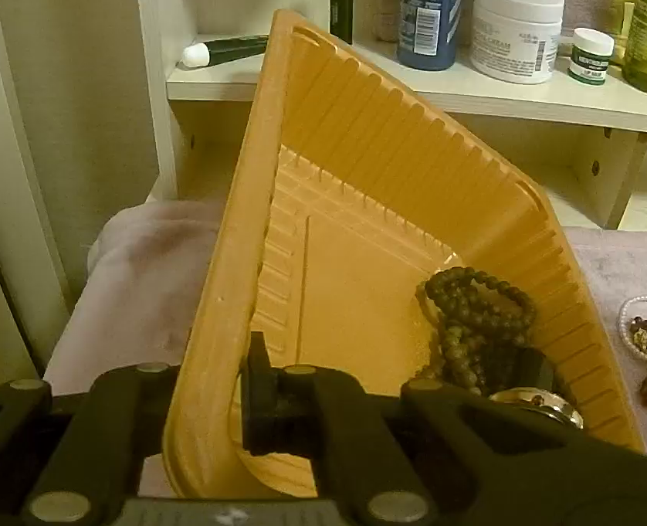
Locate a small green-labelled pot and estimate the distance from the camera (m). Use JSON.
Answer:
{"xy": [592, 53], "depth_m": 0.362}

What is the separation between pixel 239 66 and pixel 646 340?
31.9 centimetres

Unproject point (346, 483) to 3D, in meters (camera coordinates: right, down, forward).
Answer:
(0.003, 0.027, 0.068)

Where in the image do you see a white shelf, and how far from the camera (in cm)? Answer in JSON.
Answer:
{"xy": [476, 100], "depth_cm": 35.0}

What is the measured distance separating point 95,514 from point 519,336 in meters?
0.272

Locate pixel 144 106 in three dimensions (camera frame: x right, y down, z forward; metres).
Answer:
(-0.152, -0.133, 0.466)

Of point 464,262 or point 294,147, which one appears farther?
point 464,262

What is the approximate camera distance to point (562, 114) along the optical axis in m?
0.352

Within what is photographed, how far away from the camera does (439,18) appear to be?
1.125 feet

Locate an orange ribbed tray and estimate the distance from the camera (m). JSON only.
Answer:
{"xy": [368, 192], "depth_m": 0.343}

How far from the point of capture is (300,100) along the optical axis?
0.301 m

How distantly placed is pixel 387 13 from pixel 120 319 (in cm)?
27.3

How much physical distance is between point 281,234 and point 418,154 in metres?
0.116

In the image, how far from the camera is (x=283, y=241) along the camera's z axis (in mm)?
261

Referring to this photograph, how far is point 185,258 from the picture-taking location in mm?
363

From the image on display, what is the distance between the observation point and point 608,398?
0.248m

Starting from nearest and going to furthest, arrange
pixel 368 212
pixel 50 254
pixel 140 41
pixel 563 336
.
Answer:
pixel 563 336
pixel 368 212
pixel 140 41
pixel 50 254

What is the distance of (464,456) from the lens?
73mm

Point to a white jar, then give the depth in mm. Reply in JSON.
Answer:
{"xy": [515, 30], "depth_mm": 338}

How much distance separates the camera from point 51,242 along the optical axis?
1.738ft

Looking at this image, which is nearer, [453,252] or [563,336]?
[563,336]
